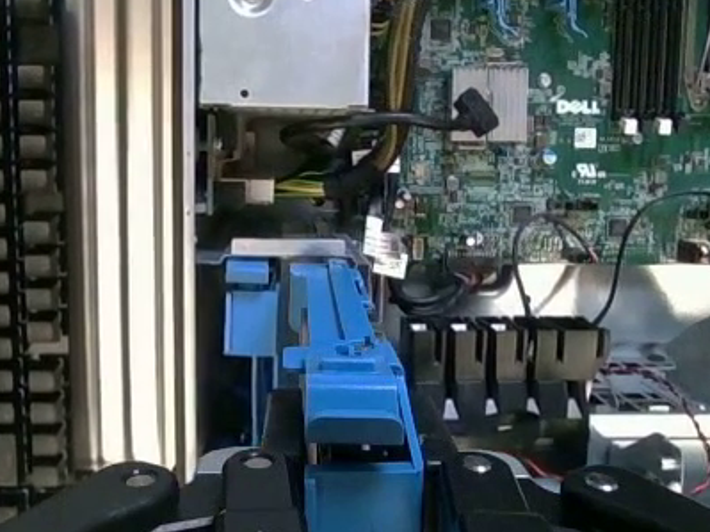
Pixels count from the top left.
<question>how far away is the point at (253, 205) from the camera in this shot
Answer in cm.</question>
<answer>~33.0cm</answer>
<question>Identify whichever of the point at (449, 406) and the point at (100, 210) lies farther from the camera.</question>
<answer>the point at (100, 210)</answer>
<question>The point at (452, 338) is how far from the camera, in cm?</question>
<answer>~35.7cm</answer>
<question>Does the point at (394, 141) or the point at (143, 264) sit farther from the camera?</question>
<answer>the point at (143, 264)</answer>
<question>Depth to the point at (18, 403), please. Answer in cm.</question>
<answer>~39.9cm</answer>
